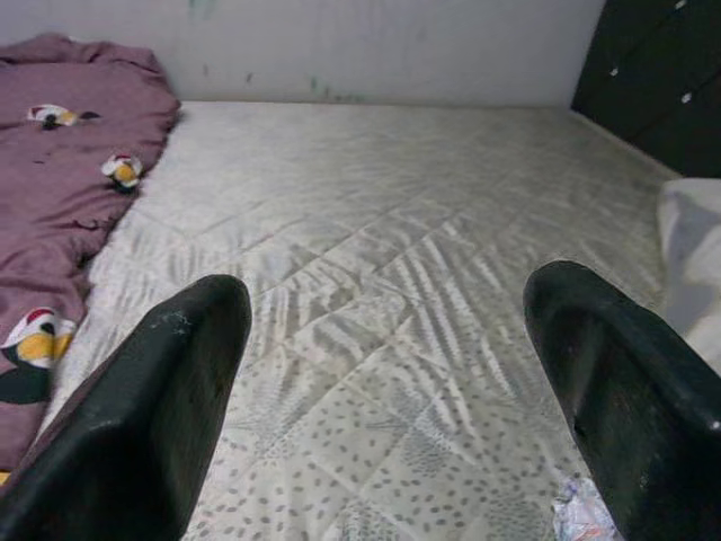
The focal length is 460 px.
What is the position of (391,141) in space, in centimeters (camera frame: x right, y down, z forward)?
(7.0, -32.5, 112.8)

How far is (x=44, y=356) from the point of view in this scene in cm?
50.7

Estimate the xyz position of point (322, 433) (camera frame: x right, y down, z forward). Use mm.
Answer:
(-42, 168, 479)

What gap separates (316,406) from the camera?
50.5 cm

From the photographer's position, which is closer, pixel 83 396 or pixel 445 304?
pixel 83 396

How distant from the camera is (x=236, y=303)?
0.312 ft

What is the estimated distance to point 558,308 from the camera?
9.0 centimetres

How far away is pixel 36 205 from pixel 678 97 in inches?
53.61

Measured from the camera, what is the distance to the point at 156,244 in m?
0.723

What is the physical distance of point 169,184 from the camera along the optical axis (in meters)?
0.876

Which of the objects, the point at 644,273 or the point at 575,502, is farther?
the point at 644,273

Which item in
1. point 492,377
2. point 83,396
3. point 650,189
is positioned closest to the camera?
point 83,396

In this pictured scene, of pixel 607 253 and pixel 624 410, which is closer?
pixel 624 410

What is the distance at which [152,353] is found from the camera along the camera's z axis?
0.215ft

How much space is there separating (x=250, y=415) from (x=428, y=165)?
720mm

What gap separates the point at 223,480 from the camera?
17.03 inches

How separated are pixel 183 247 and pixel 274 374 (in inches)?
11.92

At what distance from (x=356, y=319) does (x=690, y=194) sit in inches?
24.69

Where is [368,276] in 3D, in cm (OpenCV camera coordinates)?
(0.9, 0.6, 69.5)

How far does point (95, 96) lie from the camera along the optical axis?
3.421 ft

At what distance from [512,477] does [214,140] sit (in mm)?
925

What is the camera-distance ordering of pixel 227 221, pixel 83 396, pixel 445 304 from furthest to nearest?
pixel 227 221, pixel 445 304, pixel 83 396

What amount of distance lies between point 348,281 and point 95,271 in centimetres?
36.7
